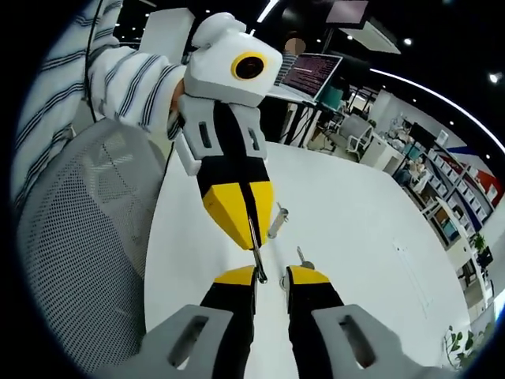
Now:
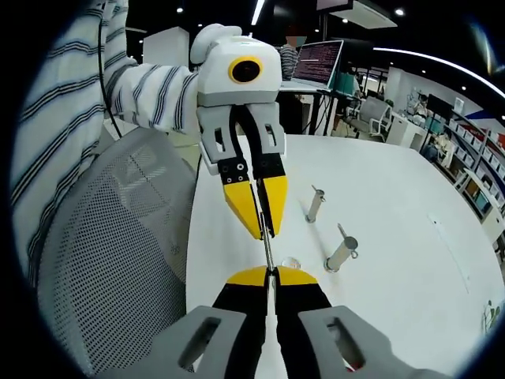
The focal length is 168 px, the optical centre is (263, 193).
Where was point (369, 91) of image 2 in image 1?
[354, 109]
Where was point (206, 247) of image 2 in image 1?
[164, 248]
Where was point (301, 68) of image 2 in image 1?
[293, 76]
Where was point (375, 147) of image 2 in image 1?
[350, 166]
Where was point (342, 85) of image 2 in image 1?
[328, 99]
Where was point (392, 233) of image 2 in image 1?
[354, 255]
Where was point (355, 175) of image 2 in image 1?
[324, 192]
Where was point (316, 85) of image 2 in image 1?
[303, 96]
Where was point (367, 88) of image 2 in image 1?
[353, 105]
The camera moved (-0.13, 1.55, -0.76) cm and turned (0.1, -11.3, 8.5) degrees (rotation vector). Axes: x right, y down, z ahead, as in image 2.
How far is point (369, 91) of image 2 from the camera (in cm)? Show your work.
Same point in image 1: (354, 109)
Lens distortion: too large to triangulate
Depth ~ 392.8 cm
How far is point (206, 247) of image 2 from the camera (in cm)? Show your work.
Same point in image 1: (164, 248)
Lens distortion: too large to triangulate
Depth ~ 23.0 cm
